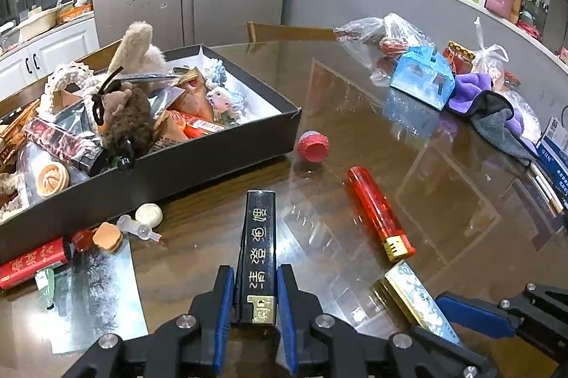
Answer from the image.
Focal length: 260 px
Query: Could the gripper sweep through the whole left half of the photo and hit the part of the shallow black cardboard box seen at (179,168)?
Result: Yes
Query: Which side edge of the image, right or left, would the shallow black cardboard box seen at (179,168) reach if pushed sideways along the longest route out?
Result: Right
